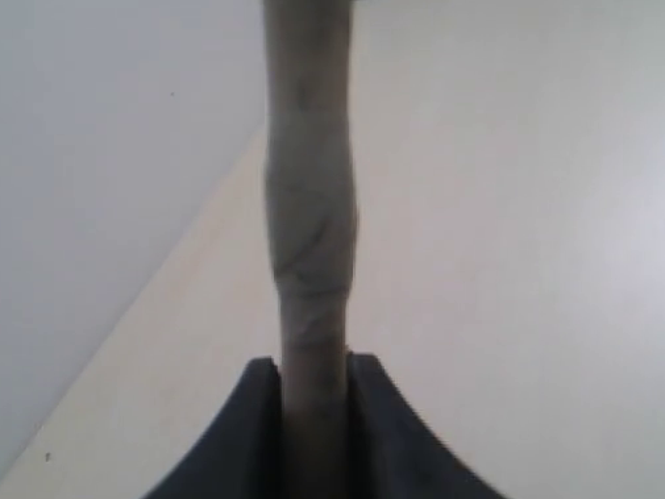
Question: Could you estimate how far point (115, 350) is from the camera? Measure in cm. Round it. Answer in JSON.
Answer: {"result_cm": 38}

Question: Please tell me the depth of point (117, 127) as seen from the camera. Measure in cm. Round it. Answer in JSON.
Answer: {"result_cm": 41}

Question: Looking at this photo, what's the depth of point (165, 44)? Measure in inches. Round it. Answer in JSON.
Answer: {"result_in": 18}

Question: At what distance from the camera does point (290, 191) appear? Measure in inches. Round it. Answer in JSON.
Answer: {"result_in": 3}

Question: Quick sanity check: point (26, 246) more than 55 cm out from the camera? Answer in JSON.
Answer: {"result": false}

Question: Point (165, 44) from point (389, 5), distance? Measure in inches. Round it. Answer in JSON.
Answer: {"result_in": 12}

